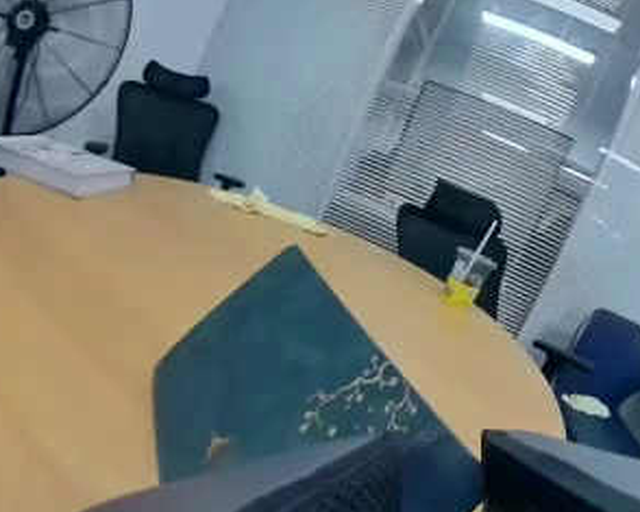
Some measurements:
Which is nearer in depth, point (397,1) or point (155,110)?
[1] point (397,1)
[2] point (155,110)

1

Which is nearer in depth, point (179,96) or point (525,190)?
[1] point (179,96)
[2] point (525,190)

2

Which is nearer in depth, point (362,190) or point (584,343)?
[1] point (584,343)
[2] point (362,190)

1

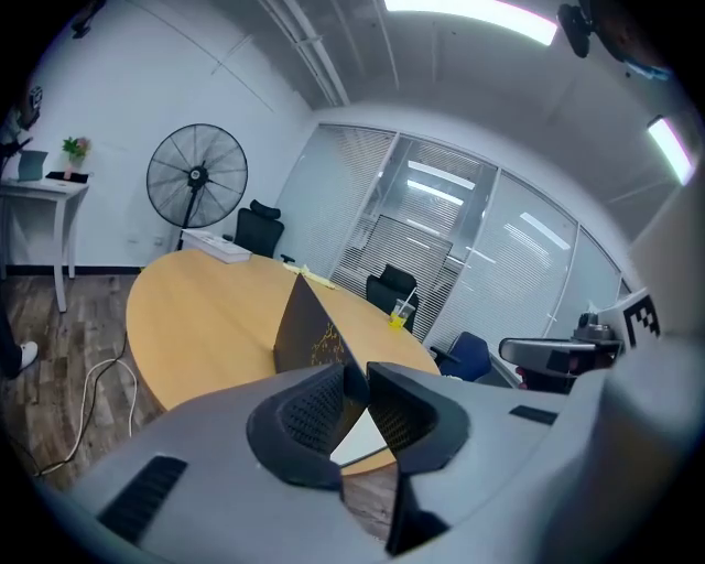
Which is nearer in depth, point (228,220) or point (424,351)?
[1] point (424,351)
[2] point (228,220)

1

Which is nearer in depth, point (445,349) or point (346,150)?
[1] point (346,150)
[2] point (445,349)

2

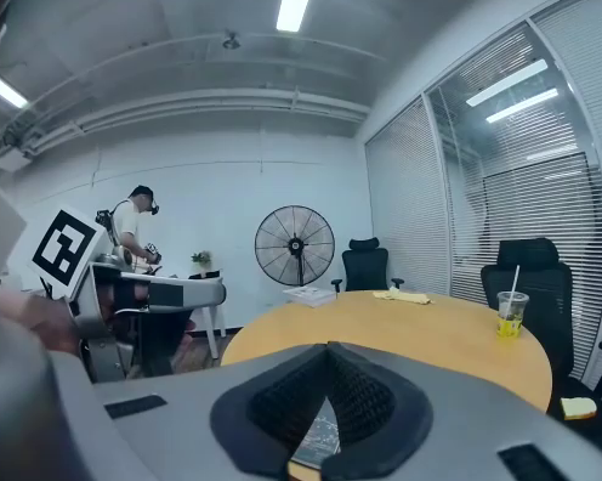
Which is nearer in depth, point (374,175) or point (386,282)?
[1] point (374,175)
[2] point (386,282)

2

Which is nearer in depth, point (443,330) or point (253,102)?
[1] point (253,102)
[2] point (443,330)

2

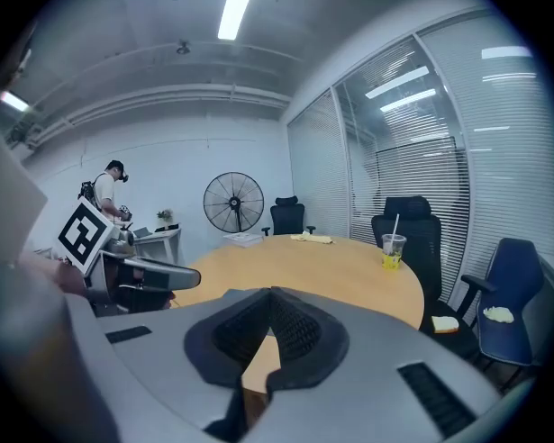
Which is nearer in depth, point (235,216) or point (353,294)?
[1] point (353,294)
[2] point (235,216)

1

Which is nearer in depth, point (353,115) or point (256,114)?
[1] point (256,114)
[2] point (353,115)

2

